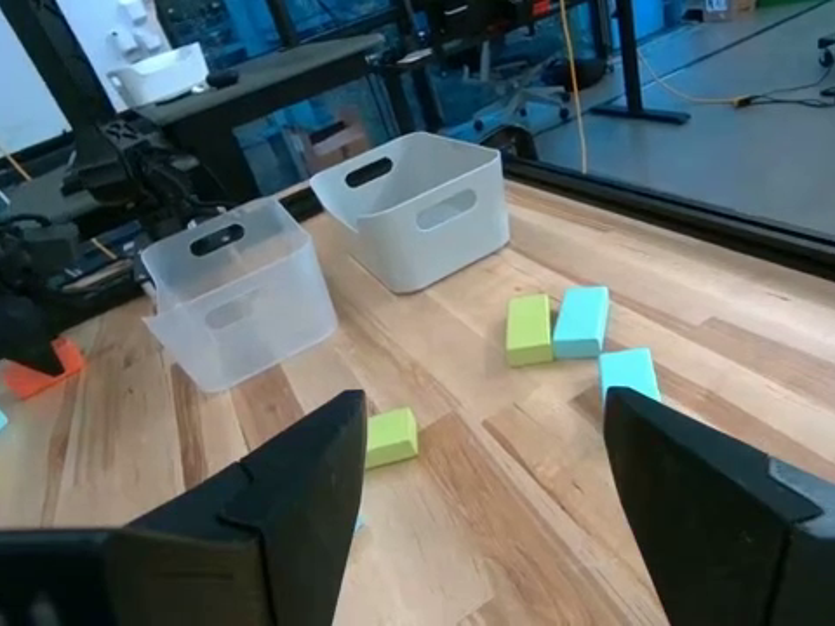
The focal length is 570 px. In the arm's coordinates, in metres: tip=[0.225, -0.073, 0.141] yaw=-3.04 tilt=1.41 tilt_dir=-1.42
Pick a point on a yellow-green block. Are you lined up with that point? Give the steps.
Yellow-green block: pixel (390, 428)
Going straight down, the gripper lands: below the image
Error right in the image ≈ -0.082 m
Error up in the image ≈ 0.172 m
Image right, in the arm's axes = (cos(yaw), sin(yaw)) = (cos(-3.04), sin(-3.04)) = (-0.995, -0.101)
Image up, in the arm's axes = (-sin(yaw), cos(yaw)) = (0.101, -0.995)
Move = error right · image right + error up · image up = -0.082 · (-0.995, -0.101) + 0.172 · (0.101, -0.995) = (0.099, -0.163) m
Target = tip + move = (0.225, -0.073) + (0.099, -0.163) = (0.324, -0.236) m
Length of the move = √(0.099² + (-0.163)²) = 0.191 m
Lined up (within 0.02 m)? 0.191 ≥ 0.02, so no
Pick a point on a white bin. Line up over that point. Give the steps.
White bin: pixel (244, 301)
Going straight down, the gripper lands: below the image
Error right in the image ≈ -0.189 m
Error up in the image ≈ 0.287 m
Image right, in the arm's axes = (cos(yaw), sin(yaw)) = (cos(-3.04), sin(-3.04)) = (-0.995, -0.101)
Image up, in the arm's axes = (-sin(yaw), cos(yaw)) = (0.101, -0.995)
Move = error right · image right + error up · image up = -0.189 · (-0.995, -0.101) + 0.287 · (0.101, -0.995) = (0.217, -0.266) m
Target = tip + move = (0.225, -0.073) + (0.217, -0.266) = (0.442, -0.339) m
Length of the move = √(0.217² + (-0.266)²) = 0.343 m
Lined up already (within 0.02 m)? 0.343 ≥ 0.02, so no
